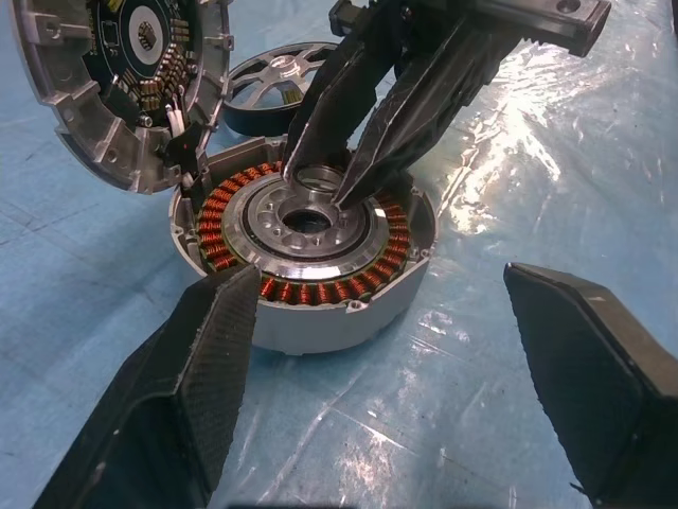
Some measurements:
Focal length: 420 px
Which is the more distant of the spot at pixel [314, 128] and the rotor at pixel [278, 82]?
the rotor at pixel [278, 82]
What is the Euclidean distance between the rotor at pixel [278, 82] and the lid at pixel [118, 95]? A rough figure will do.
0.14m
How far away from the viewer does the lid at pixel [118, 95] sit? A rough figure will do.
0.11m
